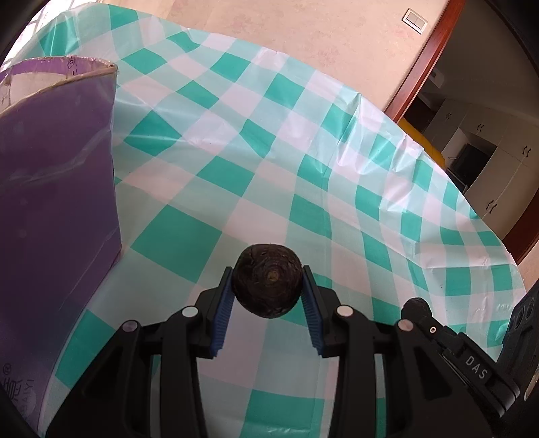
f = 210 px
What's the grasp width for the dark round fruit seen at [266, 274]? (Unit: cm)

3.9

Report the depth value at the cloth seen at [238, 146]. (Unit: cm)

28.4

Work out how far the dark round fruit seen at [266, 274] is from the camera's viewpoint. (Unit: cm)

10.7

